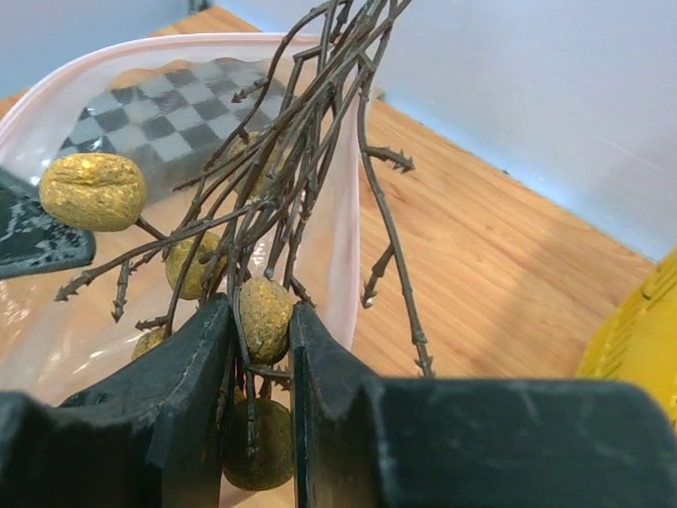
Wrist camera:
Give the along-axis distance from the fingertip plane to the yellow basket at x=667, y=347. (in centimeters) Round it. Still 6 centimetres.
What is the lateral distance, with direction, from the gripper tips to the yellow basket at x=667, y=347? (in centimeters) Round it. Just about 24 centimetres to the right.
